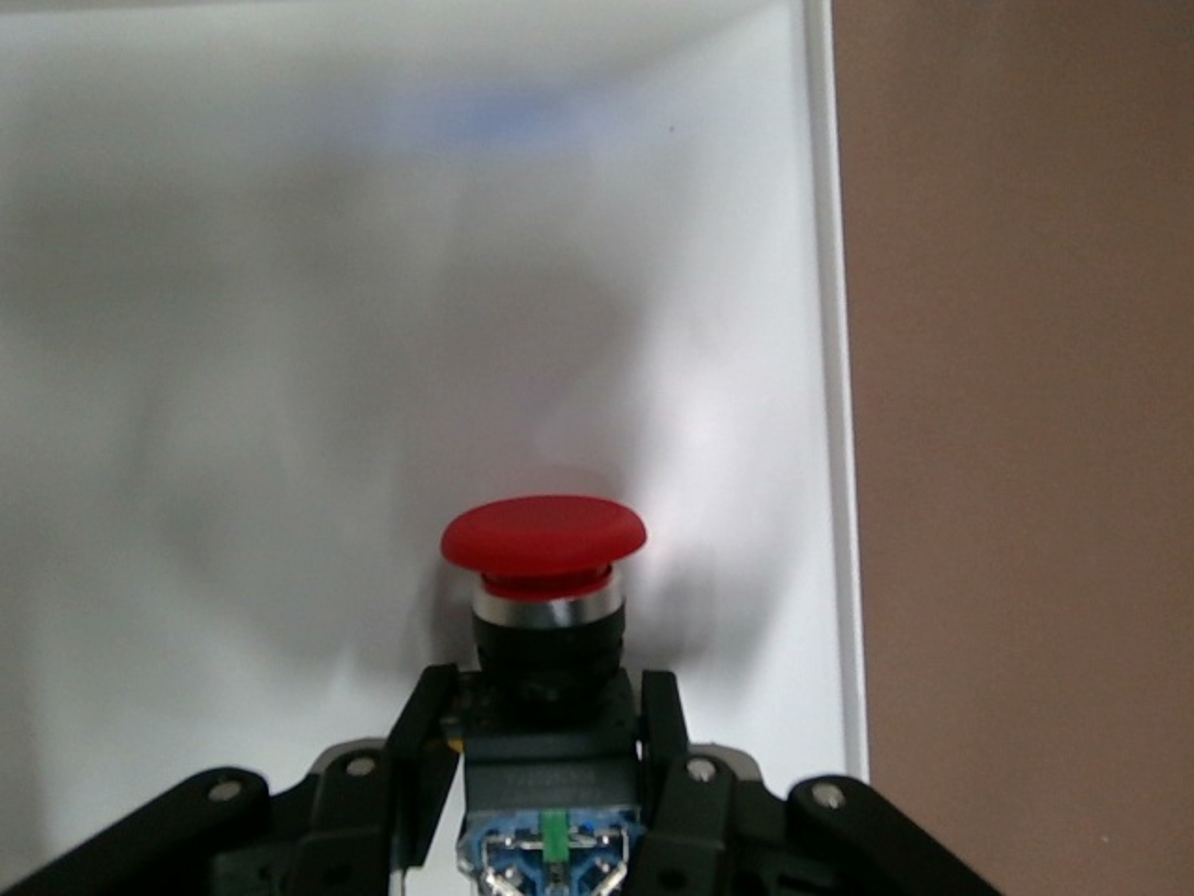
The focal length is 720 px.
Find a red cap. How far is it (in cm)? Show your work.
Pixel: (541, 546)
Endpoints: (450, 560), (646, 532)
Size in pixels = √((646 − 450)² + (560 − 532)²) = 198 px
True size ≈ 3.9 cm
Depth = focal length × true size / size in pixels = 720 × 3.9 / 198 = 14.2 cm
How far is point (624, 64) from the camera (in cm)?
16.1
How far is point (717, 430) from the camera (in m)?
0.171
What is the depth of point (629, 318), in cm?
16.6
